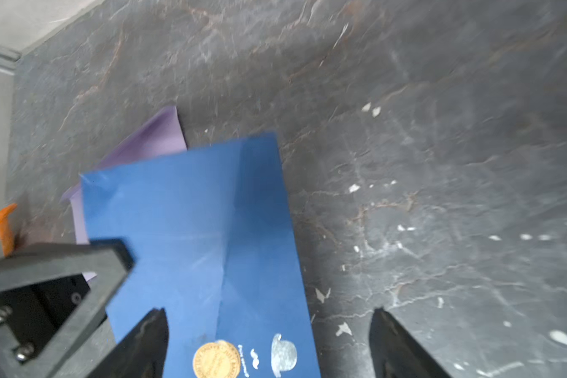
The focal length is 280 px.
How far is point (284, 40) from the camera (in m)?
0.239
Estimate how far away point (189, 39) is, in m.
0.296
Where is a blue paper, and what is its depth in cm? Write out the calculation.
Location: (195, 208)
Opposite edges: (107, 308), (300, 272)
Span in pixels = sqrt((300 - 107)^2 + (308 - 272)^2) = 196 px
Real span ≈ 10.3 cm
Depth = focal length * real span / span in pixels = 280 * 10.3 / 196 = 14.7 cm
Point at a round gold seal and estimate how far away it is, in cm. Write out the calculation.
Location: (217, 361)
Opposite edges: (193, 359), (239, 368)
Span in pixels = sqrt((239 - 193)^2 + (368 - 359)^2) = 47 px
Real span ≈ 2.5 cm
Depth = focal length * real span / span in pixels = 280 * 2.5 / 47 = 14.9 cm
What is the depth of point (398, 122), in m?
0.188
